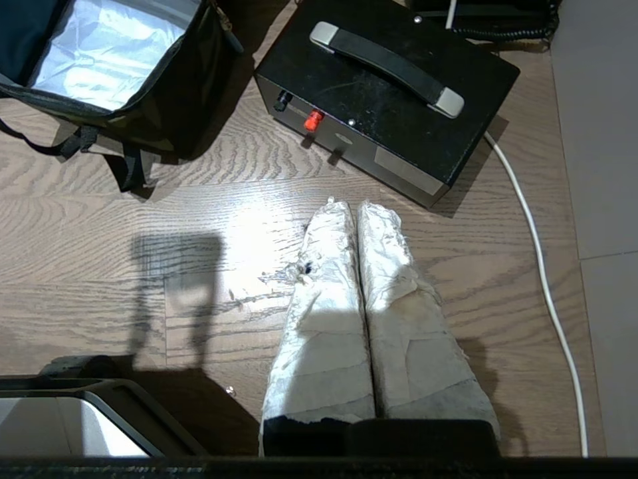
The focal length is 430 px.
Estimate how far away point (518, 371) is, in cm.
60.4
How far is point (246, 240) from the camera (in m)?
0.640
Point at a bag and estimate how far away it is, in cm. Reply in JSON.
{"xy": [89, 74], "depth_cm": 67.6}
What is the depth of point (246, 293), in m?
0.630
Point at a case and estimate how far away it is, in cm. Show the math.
Location: (389, 93)
Opposite edges: (286, 29), (478, 141)
Size in the image = √((478 − 286)² + (141 − 29)²) = 222 px
True size ≈ 27.0 cm
Depth = focal length × true size / size in the image = 430 × 27.0 / 222 = 52.3 cm
